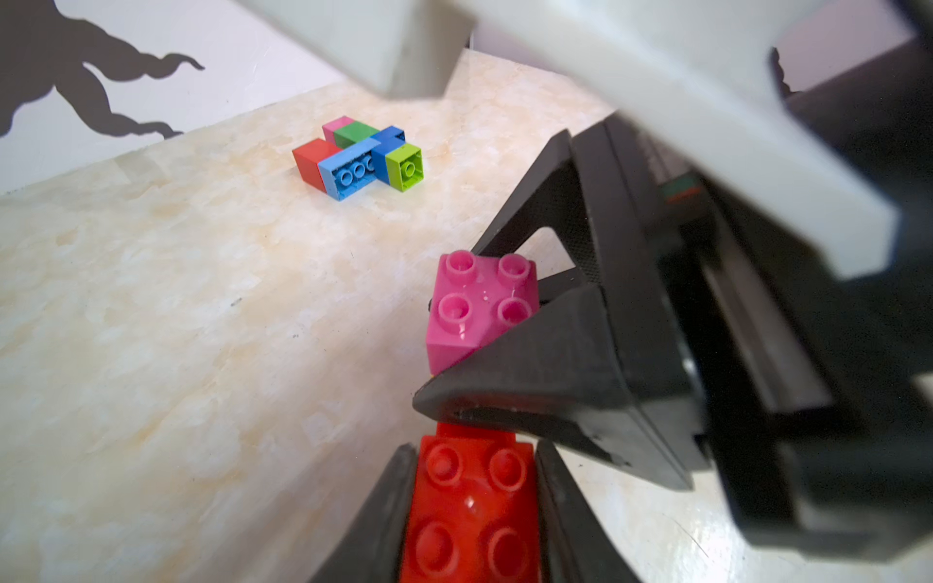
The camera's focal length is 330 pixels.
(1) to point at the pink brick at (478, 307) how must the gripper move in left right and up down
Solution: Slide 0.1 in right and 1.5 in up.
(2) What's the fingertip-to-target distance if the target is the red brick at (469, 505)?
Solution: 0.6 in.
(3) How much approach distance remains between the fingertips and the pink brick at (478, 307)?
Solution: 0.7 in from the fingertips.
